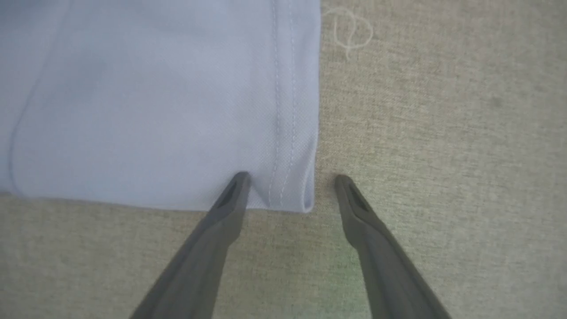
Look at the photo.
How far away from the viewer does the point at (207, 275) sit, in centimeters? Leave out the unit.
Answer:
6.4
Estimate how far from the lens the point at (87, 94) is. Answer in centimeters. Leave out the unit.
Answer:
9.2
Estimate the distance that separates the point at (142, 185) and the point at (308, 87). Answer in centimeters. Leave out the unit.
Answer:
8.4
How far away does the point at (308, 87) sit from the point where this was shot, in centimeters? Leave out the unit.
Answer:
9.4
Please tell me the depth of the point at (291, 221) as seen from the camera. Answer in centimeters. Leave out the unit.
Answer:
9.8
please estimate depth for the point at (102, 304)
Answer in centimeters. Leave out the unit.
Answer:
10.0
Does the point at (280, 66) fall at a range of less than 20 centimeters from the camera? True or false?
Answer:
true
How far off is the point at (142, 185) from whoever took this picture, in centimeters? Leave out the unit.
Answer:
9.5
